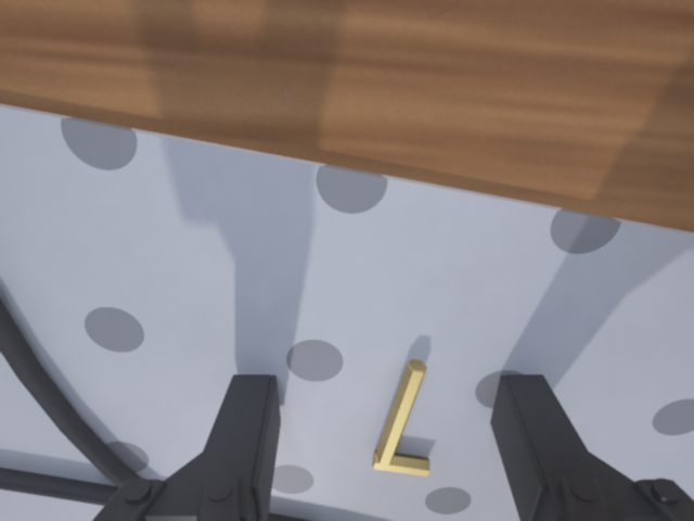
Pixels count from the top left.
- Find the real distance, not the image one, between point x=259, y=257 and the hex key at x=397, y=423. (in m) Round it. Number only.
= 0.06
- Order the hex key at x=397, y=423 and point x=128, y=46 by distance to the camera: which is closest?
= point x=128, y=46
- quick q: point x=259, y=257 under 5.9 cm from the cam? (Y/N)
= N
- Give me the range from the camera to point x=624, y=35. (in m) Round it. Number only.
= 0.08
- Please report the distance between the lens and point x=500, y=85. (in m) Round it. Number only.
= 0.09
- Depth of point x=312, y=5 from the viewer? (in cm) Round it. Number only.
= 8
